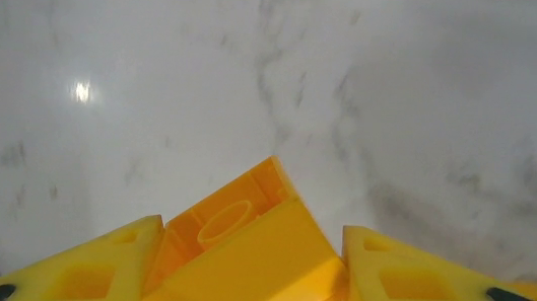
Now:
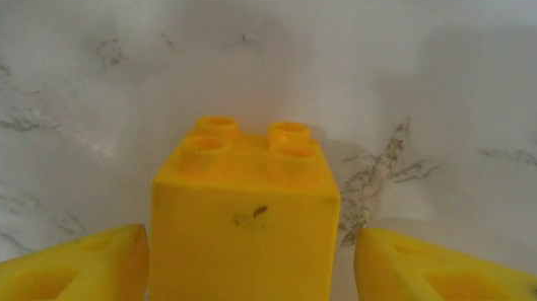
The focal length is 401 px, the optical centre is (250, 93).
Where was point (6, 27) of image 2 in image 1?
out of view
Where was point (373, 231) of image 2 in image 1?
on the gripper
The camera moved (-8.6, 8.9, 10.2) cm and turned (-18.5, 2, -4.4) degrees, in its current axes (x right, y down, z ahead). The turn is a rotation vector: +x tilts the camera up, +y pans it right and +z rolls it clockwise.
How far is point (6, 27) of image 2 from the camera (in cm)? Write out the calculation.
Match in image 1: out of view, so can't triangulate
Depth ≈ 9.4 cm
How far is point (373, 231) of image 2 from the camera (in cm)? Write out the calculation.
Match in image 1: it moves with the camera, so can't triangulate
Depth ≈ 8.6 cm
